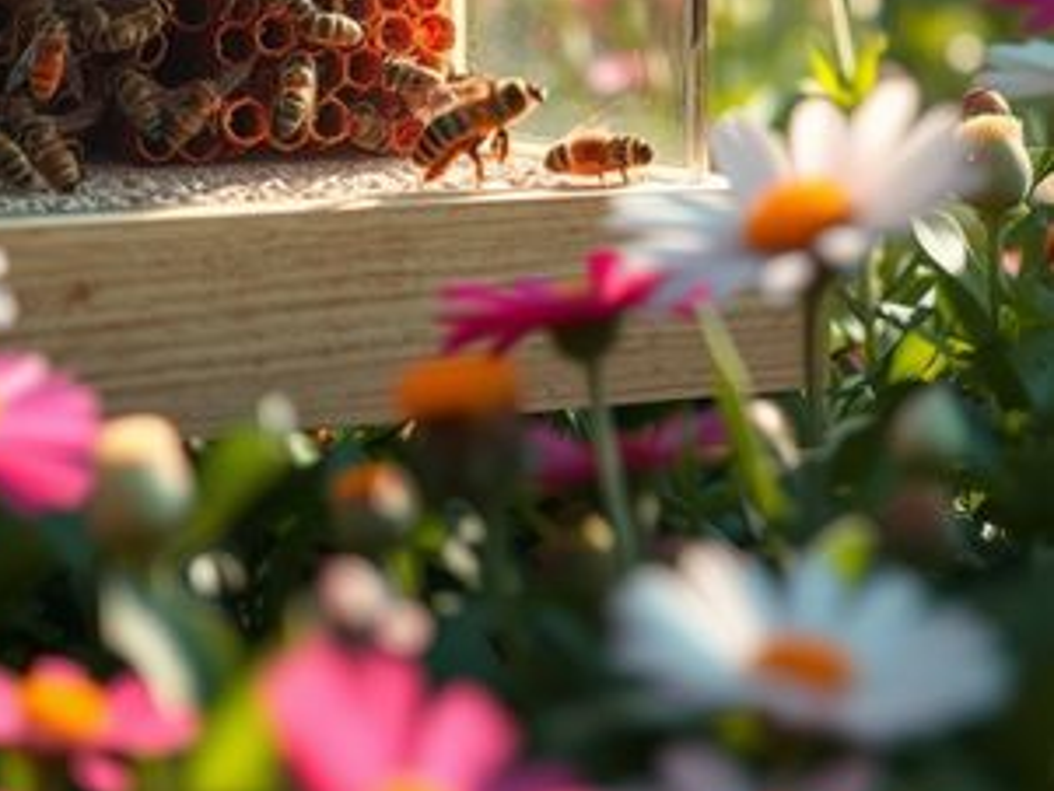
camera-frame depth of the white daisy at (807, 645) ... 623 millimetres
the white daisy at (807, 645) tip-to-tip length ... 49 millimetres
